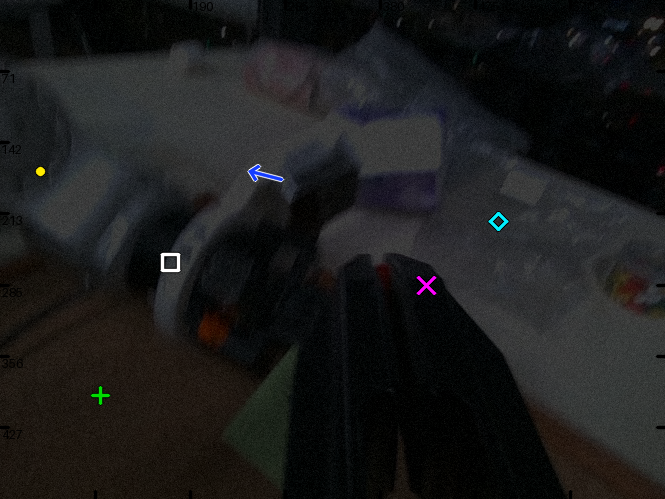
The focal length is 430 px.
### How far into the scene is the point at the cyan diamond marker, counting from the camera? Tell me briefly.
Close to 42 centimeters.

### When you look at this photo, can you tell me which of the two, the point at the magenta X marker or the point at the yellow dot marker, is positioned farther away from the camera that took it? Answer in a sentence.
It would be the point at the yellow dot marker.

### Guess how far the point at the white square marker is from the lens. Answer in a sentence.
The depth is 16 centimeters.

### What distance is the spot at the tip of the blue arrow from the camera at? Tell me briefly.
Depth: 19 centimeters.

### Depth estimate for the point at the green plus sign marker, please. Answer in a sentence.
That's 21 centimeters.

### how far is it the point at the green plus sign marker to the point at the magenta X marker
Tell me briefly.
roughly 20 centimeters

